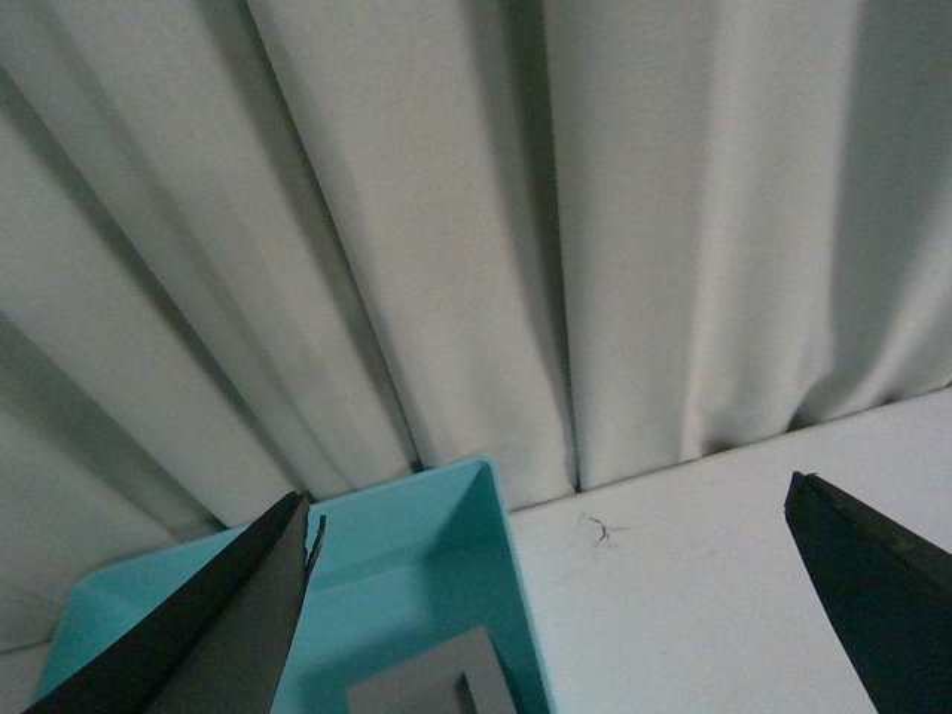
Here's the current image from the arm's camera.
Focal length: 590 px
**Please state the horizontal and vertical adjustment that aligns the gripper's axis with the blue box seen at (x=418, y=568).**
The gripper should go 5.6 centimeters left and 31.2 centimeters down.

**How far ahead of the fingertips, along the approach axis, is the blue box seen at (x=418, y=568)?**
25.4 centimeters in the pointing direction.

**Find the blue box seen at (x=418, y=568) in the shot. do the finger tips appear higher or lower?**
In the shot, the finger tips appear higher than the blue box seen at (x=418, y=568).

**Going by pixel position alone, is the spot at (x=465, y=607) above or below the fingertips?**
In the photo, the spot at (x=465, y=607) is below the fingertips.

